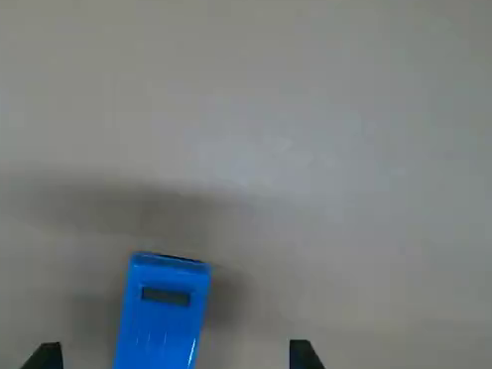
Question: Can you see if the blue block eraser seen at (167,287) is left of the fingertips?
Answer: Yes

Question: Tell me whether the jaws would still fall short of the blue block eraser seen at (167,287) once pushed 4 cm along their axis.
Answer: Yes

